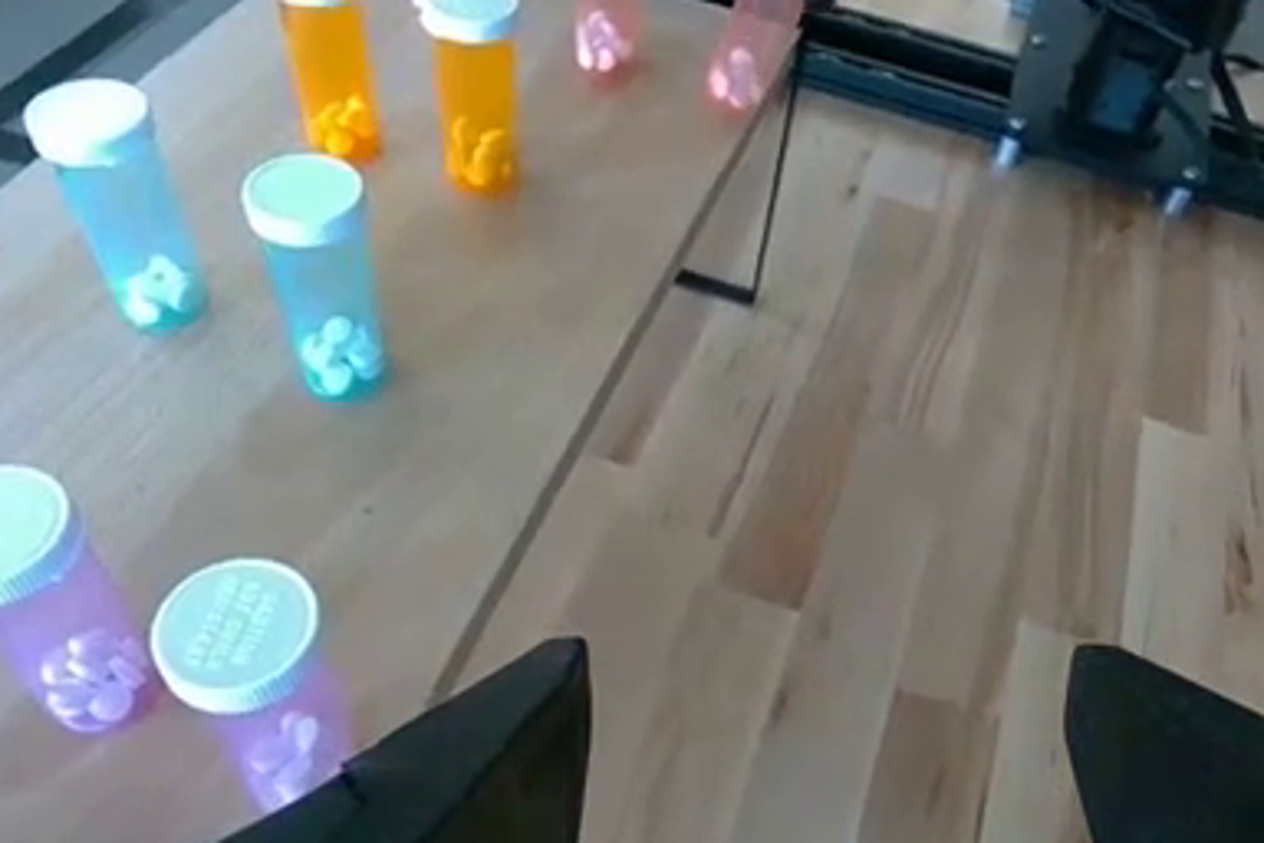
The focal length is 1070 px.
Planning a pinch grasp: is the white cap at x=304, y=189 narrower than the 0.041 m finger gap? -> yes
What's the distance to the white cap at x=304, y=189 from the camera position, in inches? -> 9.8
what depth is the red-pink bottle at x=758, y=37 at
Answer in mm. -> 384
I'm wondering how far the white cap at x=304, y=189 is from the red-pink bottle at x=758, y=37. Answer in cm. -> 19.7
